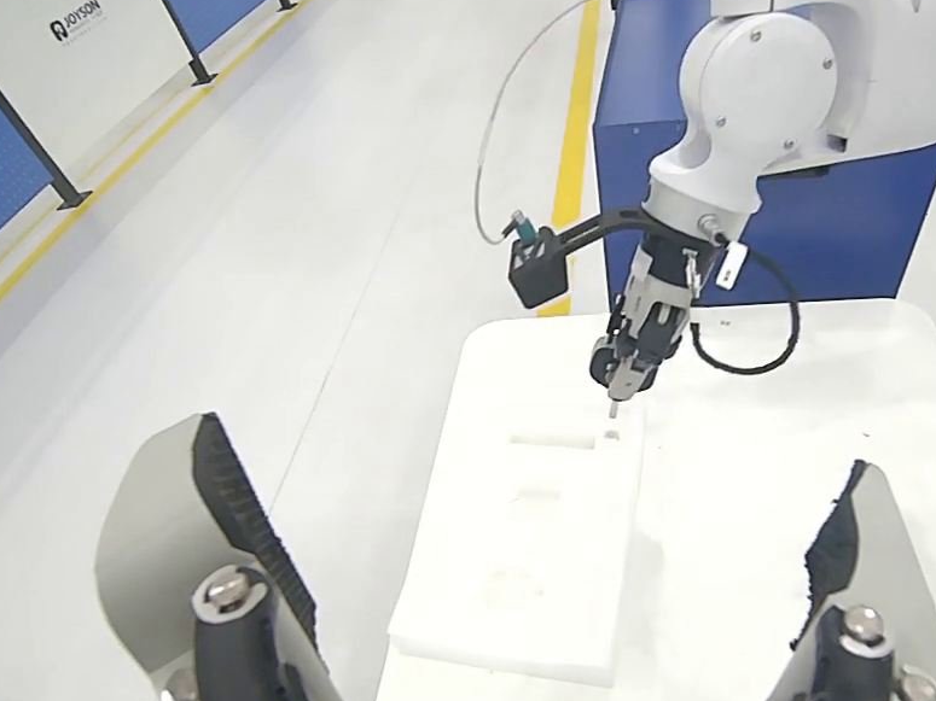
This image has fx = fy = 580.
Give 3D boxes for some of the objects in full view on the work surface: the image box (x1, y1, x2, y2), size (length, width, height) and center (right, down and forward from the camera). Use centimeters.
- white foam tray: [389, 331, 645, 687], [36.9, 22.1, 4.2], [6.2, 14.4, 58.3] cm

